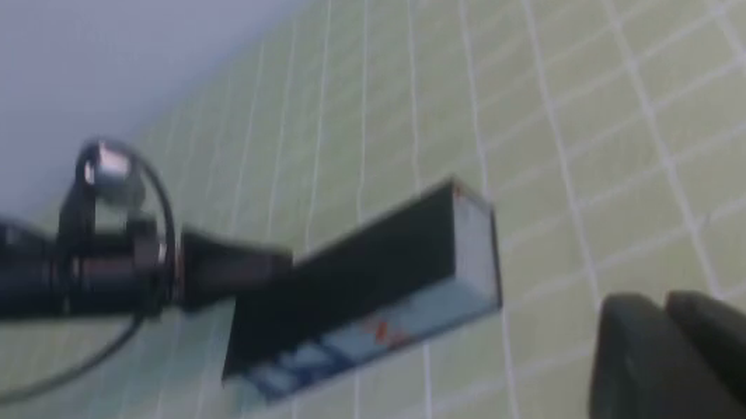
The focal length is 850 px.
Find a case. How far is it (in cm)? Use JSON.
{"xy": [370, 279], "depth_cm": 44.8}
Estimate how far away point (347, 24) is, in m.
0.78
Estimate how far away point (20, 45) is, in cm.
92.5
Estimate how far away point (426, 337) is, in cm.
44.5
